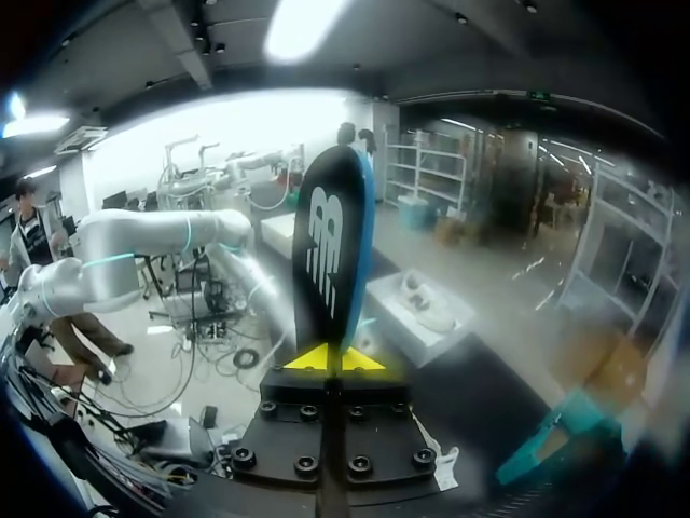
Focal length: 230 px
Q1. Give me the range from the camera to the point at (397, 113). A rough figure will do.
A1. 448 centimeters

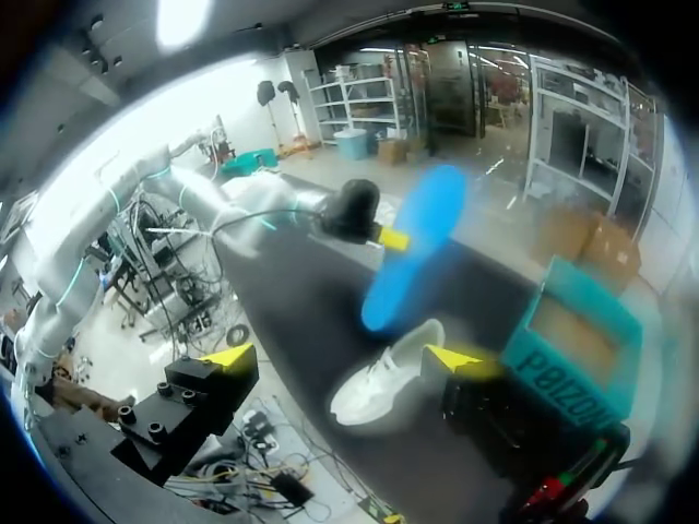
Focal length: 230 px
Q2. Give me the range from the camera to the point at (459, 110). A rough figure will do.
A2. 373 centimeters

